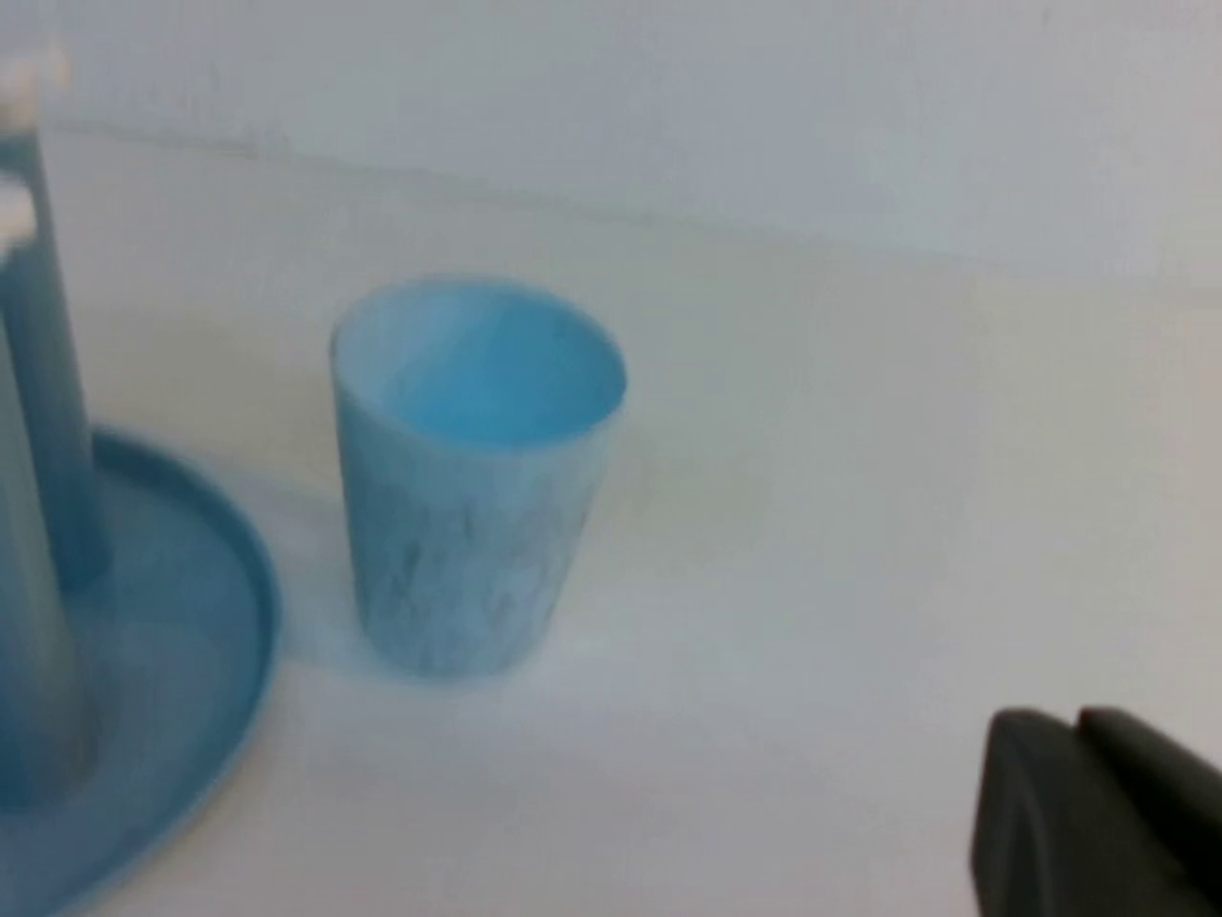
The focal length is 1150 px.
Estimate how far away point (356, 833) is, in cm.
28.9
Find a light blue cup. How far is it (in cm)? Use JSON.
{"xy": [478, 469], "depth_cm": 27.3}
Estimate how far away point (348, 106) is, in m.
0.55
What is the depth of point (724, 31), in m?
0.54
